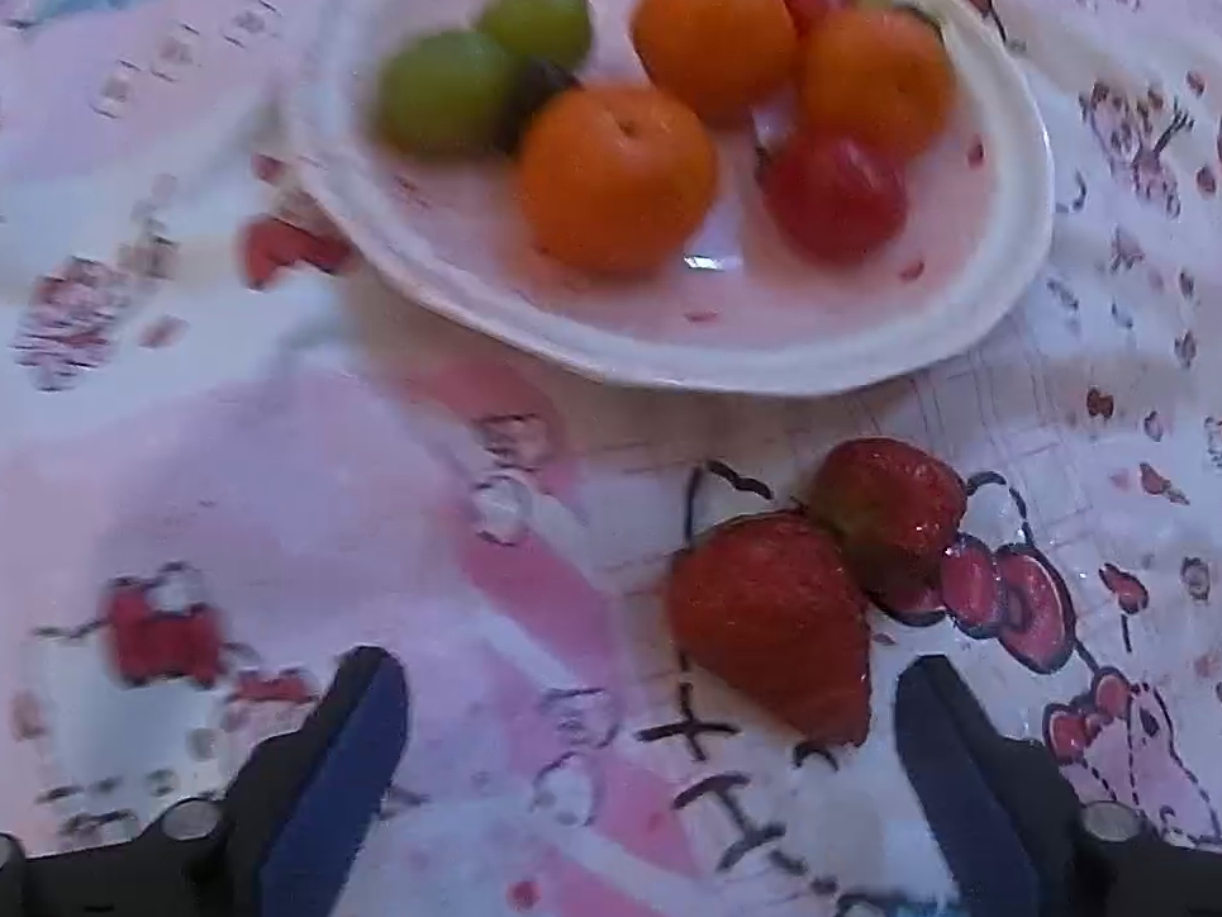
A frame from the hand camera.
Someone facing the camera is told to glance toward the pink cartoon-print cloth near (42, 449). With 12 o'clock straight ahead, should they glance nearer 3 o'clock or 9 o'clock?
Answer: 3 o'clock
In a left-to-right mirrored copy of this picture, which half holds the part of the pink cartoon-print cloth near (42, 449): left or right?
Answer: right
